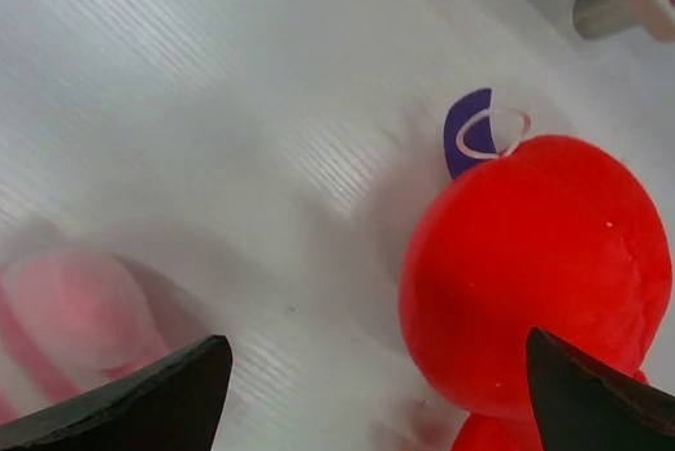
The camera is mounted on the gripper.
In OpenGL-style texture coordinates with v = 0 at the bottom of the image, which has the greater v, the red toy at x=545, y=237 or the pink toy at x=64, y=319?

the red toy

In a mirror-image copy of this picture, where would the pink toy at x=64, y=319 be relative to the red toy at x=545, y=237: left or right?

right

After spinning the image half a turn, is the pink toy at x=64, y=319 on the left-hand side?

no

